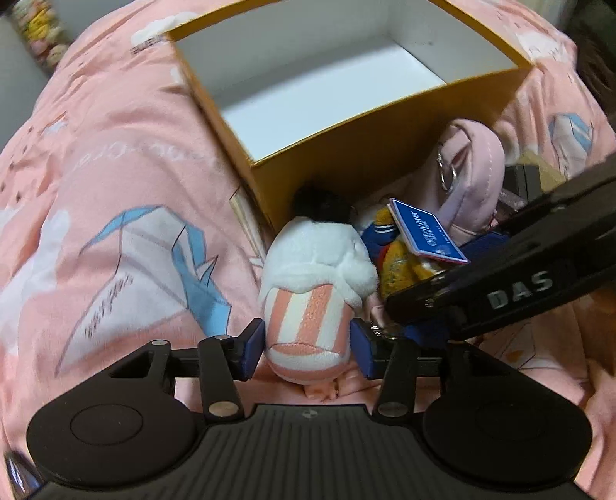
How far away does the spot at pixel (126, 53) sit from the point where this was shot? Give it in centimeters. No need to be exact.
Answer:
39 centimeters
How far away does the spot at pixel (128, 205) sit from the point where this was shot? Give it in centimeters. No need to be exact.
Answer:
15 centimeters
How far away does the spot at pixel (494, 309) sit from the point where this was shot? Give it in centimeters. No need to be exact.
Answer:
9 centimeters
